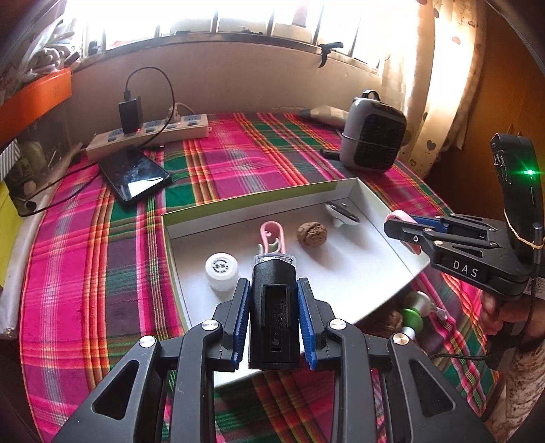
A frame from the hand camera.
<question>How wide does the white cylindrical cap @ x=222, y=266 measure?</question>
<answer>Width-wise, the white cylindrical cap @ x=222, y=266 comes in at 25 mm.</answer>
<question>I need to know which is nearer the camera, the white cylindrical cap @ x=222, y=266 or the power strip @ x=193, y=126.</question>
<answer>Between the white cylindrical cap @ x=222, y=266 and the power strip @ x=193, y=126, the one more in the foreground is the white cylindrical cap.</answer>
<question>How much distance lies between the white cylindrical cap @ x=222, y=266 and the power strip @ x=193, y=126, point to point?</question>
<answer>The white cylindrical cap @ x=222, y=266 and the power strip @ x=193, y=126 are 292 mm apart.</answer>
